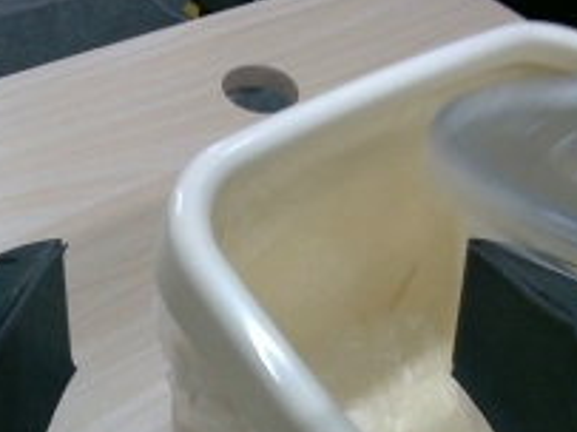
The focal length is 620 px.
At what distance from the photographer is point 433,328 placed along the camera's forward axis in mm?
291

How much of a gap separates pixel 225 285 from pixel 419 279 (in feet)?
0.58

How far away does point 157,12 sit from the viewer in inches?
64.28

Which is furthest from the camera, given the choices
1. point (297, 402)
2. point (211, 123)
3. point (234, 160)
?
point (211, 123)

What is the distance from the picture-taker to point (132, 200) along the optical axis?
0.32 m

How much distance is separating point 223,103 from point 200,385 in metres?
0.28

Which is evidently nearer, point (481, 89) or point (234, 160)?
point (234, 160)

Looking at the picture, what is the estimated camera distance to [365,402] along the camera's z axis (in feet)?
0.86

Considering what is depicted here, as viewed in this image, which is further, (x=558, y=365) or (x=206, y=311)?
(x=206, y=311)

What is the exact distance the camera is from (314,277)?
0.21 m

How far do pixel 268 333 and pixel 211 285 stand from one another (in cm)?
1.4

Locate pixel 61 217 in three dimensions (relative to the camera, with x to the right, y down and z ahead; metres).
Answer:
(-0.115, 0.001, 0.303)

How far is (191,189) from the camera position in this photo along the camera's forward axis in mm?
125

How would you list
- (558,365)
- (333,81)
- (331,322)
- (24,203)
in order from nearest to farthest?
1. (558,365)
2. (331,322)
3. (24,203)
4. (333,81)

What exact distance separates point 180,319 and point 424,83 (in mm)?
99

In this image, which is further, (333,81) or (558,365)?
(333,81)

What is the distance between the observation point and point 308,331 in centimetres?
24.8

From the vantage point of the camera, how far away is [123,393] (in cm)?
24.9

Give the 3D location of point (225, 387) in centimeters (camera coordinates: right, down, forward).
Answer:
(-1.2, 3.2, 11.3)

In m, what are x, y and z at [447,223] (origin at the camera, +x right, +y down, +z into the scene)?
(0.062, 0.003, 0.251)

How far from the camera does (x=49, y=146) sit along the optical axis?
33.4 centimetres

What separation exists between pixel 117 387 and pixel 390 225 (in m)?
0.13

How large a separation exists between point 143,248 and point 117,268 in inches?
0.68
